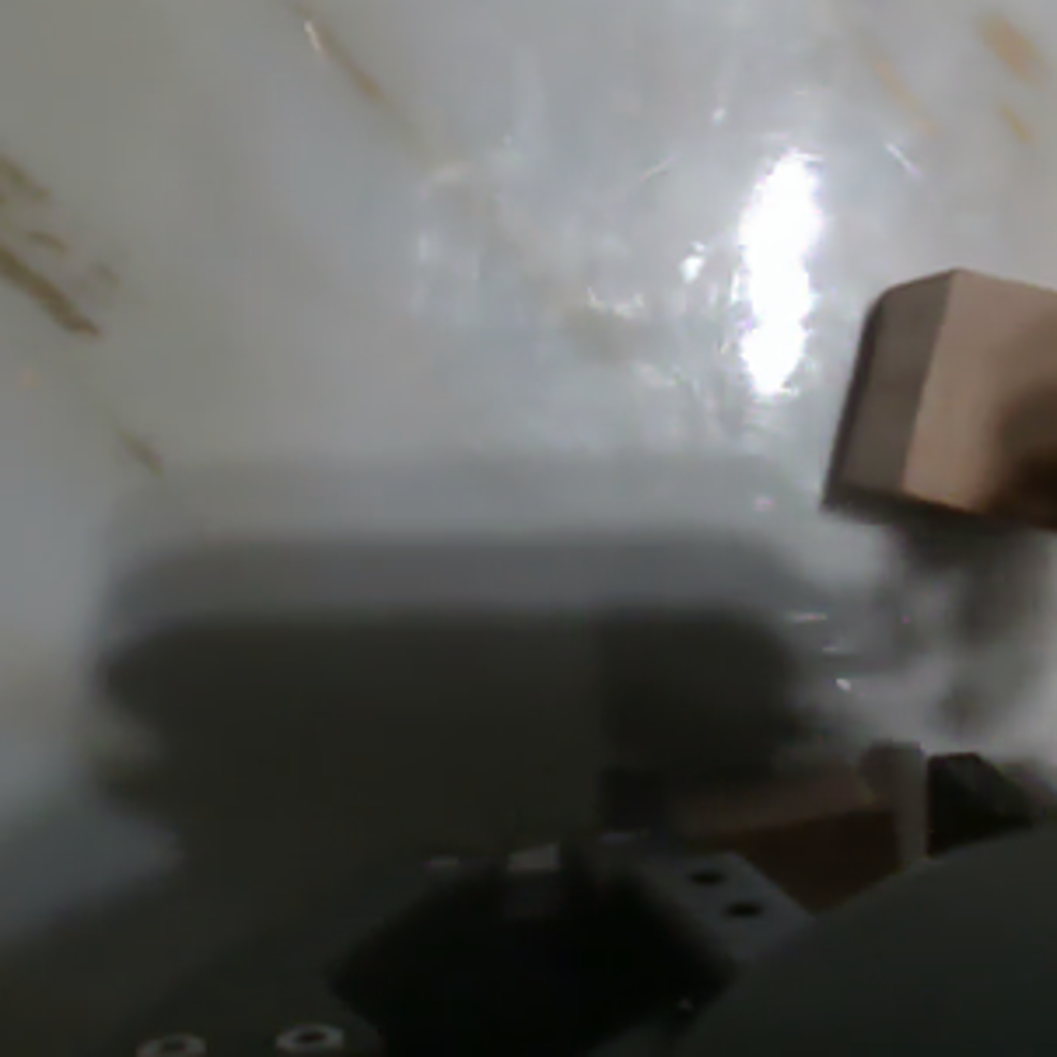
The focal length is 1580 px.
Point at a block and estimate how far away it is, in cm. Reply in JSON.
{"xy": [1009, 372], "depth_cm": 20.0}
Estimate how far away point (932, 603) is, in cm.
23.0
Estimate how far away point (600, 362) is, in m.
0.23
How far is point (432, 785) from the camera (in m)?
0.23
